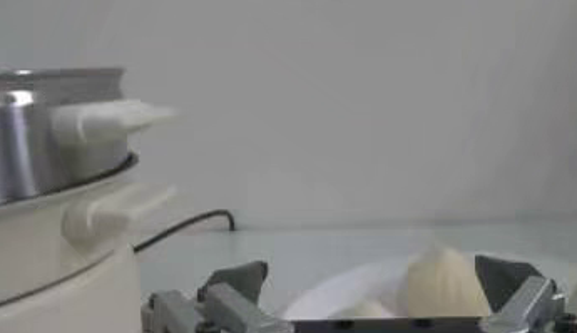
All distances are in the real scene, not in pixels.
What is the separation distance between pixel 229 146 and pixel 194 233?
12.9cm

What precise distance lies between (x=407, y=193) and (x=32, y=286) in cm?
49.4

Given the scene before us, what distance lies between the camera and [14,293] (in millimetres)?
347

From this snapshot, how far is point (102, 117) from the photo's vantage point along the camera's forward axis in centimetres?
36.8

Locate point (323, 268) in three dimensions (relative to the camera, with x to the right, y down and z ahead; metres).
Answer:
(0.041, 0.113, 0.618)

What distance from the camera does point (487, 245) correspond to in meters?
0.641

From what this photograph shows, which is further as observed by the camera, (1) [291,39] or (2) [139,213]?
(1) [291,39]

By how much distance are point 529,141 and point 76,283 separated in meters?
0.578

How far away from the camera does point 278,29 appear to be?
716 mm

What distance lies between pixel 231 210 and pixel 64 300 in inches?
15.56

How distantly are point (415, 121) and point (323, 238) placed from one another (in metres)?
0.196

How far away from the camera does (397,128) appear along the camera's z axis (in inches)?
28.49

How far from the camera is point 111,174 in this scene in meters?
0.396

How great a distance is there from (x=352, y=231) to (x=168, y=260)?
0.771ft

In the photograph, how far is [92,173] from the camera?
0.383 meters

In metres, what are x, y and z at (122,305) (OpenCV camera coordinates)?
(-0.122, 0.103, 0.432)

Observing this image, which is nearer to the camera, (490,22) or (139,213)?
(139,213)

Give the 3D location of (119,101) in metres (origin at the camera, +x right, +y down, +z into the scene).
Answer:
(-0.120, -0.047, 0.413)

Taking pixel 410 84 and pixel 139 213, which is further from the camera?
pixel 410 84

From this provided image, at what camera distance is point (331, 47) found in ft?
2.347

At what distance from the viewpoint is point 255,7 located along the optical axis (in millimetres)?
714
